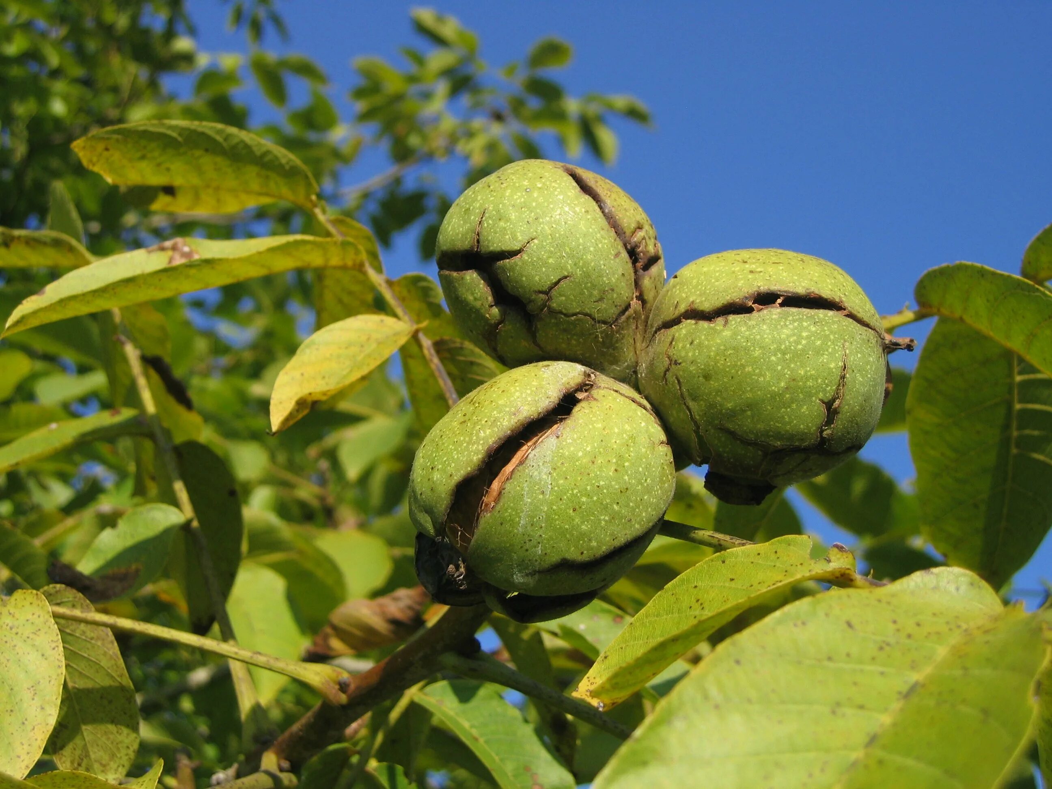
Query: To pick up the cracked walnut husk at [764, 369], how wide is it across in centimetres? Leave out the unit.
Result: 4.5
Query: The cluster of three walnuts at [586, 366] from the green leaf at [703, 611], distance in centimetres? Leave out the unit.
Result: 7.2
Query: What does the green walnut husk at [537, 490] measure across in centimetres? Leave out the unit.
Result: 4.3
Query: Give your best guess for how wide the cluster of three walnuts is. Answer in centimetres. Leave out the unit.
Result: 9.2
